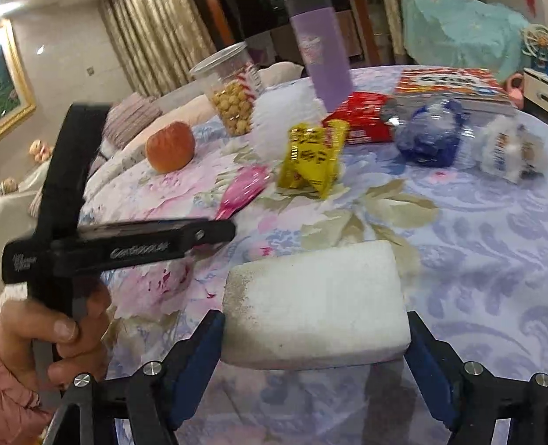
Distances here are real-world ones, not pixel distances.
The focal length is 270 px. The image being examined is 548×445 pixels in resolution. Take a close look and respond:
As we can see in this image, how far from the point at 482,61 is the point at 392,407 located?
1.826 meters

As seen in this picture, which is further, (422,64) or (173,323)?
(422,64)

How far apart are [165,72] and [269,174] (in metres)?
2.818

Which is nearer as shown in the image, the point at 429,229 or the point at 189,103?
the point at 429,229

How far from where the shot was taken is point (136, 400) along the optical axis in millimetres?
56

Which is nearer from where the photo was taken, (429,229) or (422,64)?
(429,229)

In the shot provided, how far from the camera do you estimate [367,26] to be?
77.13 inches

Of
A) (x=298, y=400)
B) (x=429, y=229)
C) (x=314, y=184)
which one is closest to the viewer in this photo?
(x=298, y=400)

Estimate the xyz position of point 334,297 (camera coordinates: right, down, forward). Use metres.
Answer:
(0.023, 0.029, 0.099)

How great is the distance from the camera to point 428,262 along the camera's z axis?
13.6 centimetres

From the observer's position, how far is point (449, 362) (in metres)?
0.062

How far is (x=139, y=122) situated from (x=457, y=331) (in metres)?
2.574

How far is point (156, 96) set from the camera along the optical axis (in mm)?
2535

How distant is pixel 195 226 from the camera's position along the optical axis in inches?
6.99

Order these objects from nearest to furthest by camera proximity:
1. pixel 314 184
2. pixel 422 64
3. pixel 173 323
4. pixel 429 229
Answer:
pixel 429 229 → pixel 173 323 → pixel 314 184 → pixel 422 64

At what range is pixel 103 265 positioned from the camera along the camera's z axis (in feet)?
0.386

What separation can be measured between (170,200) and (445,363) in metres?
0.338

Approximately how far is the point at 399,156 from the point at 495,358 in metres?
0.195

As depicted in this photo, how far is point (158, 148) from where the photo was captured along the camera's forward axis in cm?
40.7

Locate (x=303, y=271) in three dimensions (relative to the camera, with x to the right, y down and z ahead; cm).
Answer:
(1.2, 2.1, 11.2)

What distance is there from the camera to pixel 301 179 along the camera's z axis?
23.1 cm

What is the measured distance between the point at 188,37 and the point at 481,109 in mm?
2730

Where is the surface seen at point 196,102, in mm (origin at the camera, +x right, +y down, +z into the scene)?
(-608, -906, 1849)
